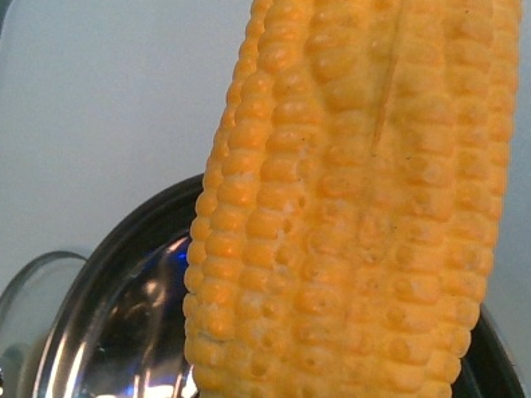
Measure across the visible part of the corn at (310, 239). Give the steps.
Real size ≈ 4.2 cm
Edges: (192, 226), (492, 261)
Apparent size = √((492 - 192)² + (261 - 226)²) = 302 px
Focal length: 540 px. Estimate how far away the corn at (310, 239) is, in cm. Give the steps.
Depth = focal length × real size / apparent size = 540 × 4.2 / 302 = 7.5 cm
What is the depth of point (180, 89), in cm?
45.2
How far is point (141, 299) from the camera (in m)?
0.273
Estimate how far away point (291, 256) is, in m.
0.070
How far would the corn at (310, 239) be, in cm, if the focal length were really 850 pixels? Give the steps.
Depth = focal length × real size / apparent size = 850 × 4.2 / 302 = 11.8 cm
